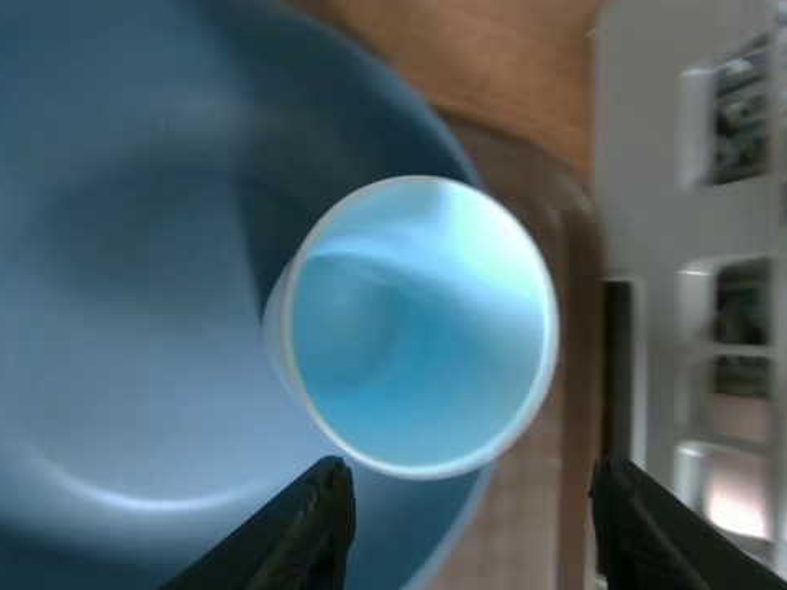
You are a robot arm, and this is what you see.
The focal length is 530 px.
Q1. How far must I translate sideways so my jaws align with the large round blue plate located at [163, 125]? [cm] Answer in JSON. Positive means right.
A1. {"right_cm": -10}

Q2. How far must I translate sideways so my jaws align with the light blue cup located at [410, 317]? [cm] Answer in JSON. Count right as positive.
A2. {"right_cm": -2}

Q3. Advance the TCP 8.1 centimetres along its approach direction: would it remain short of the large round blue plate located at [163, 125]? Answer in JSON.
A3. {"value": true}

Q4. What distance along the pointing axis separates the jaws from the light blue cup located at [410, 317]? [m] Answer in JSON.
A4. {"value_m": 0.12}

